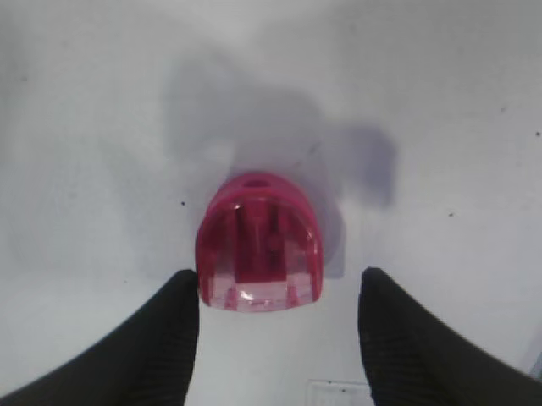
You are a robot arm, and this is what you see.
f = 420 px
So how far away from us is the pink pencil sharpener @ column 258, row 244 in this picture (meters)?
About 0.115 meters.
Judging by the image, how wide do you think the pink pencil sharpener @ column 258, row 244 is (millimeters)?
About 34 millimeters.
